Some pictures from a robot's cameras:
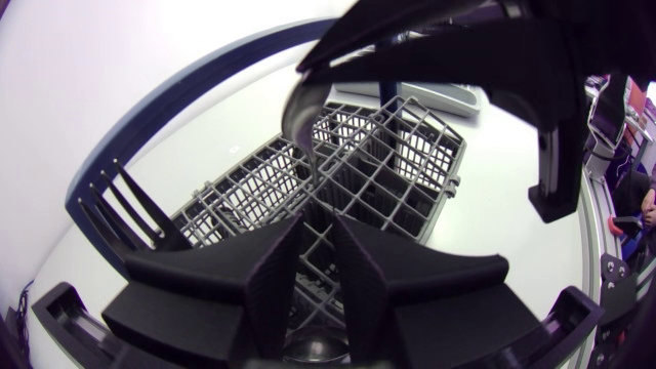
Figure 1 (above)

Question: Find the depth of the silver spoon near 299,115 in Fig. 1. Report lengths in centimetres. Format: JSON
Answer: {"value_cm": 8.0}

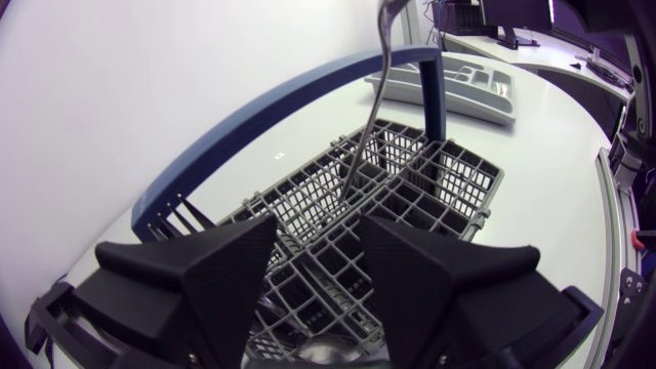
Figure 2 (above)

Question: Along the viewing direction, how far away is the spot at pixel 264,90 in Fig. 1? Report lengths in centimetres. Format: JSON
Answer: {"value_cm": 62.5}

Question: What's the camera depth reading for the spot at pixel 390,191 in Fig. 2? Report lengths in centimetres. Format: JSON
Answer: {"value_cm": 16.2}

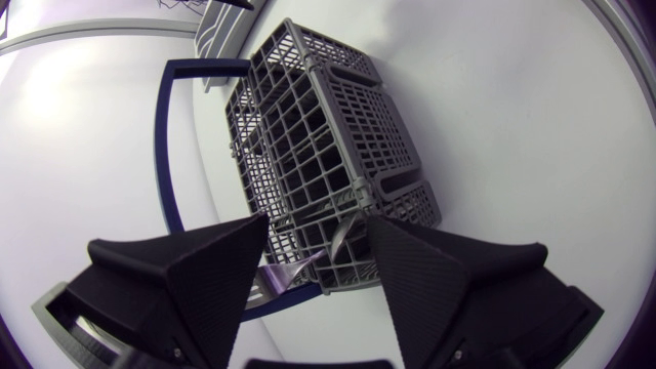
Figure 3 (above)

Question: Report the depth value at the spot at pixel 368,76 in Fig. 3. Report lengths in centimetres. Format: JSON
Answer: {"value_cm": 21.8}

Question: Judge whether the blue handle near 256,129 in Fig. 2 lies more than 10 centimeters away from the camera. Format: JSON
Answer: {"value": false}

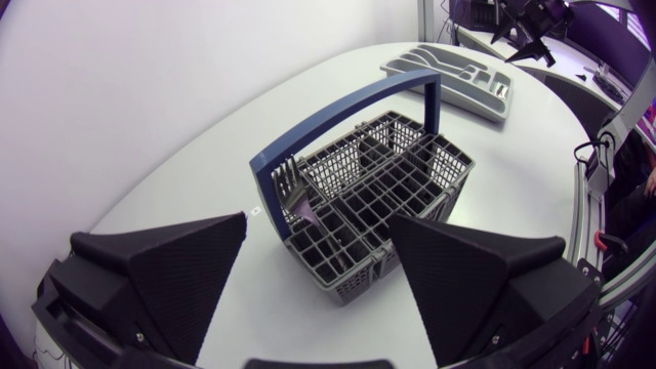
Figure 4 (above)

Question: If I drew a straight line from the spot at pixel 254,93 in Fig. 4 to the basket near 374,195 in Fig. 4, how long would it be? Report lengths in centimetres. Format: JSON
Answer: {"value_cm": 61.0}

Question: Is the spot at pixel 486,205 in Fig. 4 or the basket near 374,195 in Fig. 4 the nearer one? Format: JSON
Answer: {"value": "basket near 374,195 in Fig. 4"}

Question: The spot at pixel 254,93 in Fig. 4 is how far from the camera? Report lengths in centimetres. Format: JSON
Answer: {"value_cm": 70.8}

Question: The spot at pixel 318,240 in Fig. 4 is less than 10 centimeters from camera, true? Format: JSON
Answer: {"value": false}

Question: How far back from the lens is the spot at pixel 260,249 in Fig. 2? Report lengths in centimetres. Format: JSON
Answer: {"value_cm": 8.1}

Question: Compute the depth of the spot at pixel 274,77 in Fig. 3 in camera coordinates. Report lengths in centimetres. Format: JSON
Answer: {"value_cm": 18.9}

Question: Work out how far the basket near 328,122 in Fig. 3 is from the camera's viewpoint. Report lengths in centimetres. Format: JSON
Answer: {"value_cm": 14.7}

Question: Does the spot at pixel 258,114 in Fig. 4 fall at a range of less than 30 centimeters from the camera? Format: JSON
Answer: {"value": false}

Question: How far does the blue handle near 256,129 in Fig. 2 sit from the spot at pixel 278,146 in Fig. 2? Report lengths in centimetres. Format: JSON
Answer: {"value_cm": 40.5}

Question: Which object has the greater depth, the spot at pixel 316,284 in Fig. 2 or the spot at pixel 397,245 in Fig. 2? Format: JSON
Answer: {"value": "spot at pixel 316,284 in Fig. 2"}

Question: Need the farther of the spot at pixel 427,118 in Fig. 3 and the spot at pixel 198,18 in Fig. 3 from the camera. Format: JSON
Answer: {"value": "spot at pixel 198,18 in Fig. 3"}

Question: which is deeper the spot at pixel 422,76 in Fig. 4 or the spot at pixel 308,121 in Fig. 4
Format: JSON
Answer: {"value": "spot at pixel 422,76 in Fig. 4"}

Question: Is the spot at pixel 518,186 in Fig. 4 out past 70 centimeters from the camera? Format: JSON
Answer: {"value": false}

